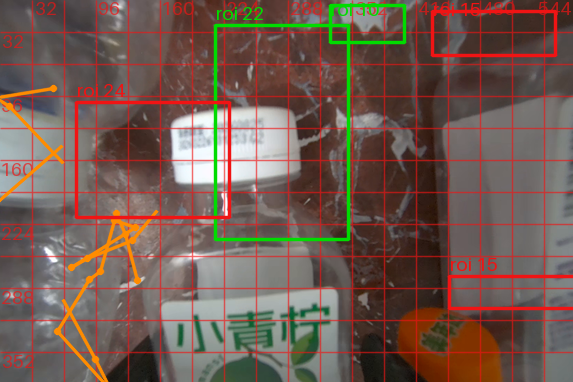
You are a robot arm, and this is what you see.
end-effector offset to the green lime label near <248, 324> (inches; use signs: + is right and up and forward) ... [-0.1, 1.2, -0.7]
